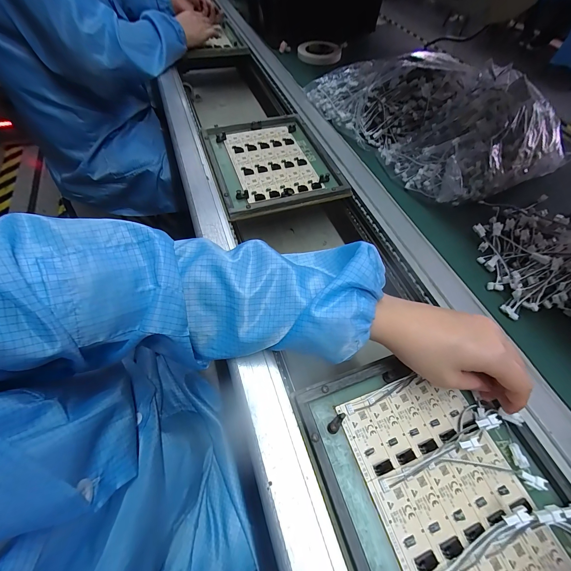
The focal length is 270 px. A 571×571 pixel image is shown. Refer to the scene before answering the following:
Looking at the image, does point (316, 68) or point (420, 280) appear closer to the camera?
point (420, 280)

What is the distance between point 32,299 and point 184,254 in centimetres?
11.4

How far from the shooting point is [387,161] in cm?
47.4

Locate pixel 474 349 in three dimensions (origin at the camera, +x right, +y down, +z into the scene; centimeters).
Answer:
(15.0, 5.1, 21.4)

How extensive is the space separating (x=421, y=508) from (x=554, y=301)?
0.909 ft

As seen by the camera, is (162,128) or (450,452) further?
(162,128)

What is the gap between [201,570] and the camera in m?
0.344

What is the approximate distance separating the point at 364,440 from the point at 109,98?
82.8 centimetres

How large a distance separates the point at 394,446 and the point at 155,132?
96.9 cm

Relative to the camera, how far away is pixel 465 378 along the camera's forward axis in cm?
23.6

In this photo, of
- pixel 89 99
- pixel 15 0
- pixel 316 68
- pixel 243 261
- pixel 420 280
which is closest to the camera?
pixel 243 261

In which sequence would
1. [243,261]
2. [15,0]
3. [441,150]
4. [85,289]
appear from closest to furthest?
[85,289] < [243,261] < [441,150] < [15,0]

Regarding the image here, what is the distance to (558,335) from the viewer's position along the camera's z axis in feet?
1.034

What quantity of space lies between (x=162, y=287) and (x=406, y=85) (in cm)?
58.2

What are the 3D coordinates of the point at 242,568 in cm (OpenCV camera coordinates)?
(-5.8, 37.8, 36.1)

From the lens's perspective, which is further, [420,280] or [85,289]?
[420,280]

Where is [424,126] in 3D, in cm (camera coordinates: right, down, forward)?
(24.7, -28.1, 47.8)

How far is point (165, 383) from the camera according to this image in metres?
0.424

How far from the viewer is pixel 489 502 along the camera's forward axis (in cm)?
23.3

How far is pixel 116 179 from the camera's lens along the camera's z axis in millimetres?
771

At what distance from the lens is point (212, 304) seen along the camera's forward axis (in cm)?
25.6

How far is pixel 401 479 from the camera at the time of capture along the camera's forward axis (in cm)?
23.9

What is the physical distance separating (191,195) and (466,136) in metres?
0.410
